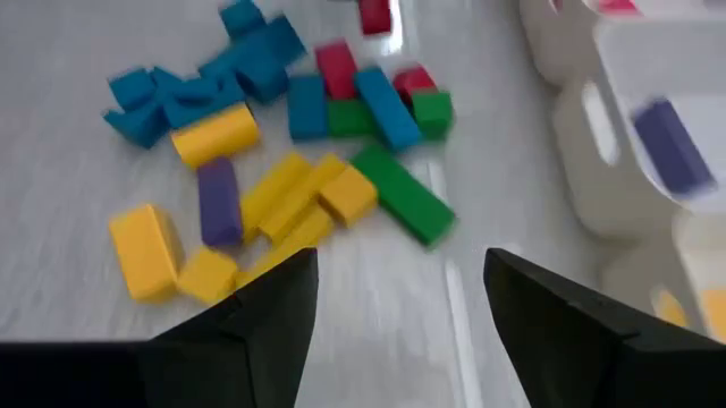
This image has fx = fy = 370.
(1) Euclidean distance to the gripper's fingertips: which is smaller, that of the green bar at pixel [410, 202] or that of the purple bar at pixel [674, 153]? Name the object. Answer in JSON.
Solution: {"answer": "green bar"}
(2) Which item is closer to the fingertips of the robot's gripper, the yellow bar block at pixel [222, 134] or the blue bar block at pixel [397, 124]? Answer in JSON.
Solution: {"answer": "blue bar block"}
